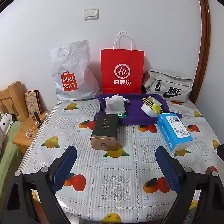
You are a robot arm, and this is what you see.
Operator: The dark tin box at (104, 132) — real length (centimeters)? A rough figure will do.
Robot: The object referred to as the dark tin box at (104, 132) is roughly 13 centimeters long.
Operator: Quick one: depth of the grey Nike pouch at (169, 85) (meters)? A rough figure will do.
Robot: From the viewpoint of this photo, the grey Nike pouch at (169, 85) is 0.56 meters away.
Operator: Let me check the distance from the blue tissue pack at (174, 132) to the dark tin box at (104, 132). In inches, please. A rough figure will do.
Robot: Going straight from the blue tissue pack at (174, 132) to the dark tin box at (104, 132) covers 9 inches.
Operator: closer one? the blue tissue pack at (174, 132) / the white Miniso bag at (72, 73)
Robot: Between the blue tissue pack at (174, 132) and the white Miniso bag at (72, 73), the lens is nearest to the blue tissue pack.
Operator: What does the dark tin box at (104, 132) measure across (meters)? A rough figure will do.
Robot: The real-world width of the dark tin box at (104, 132) is close to 0.08 meters.
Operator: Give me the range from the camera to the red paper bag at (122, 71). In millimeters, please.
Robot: The estimated depth of the red paper bag at (122, 71) from the camera is 536 millimeters.
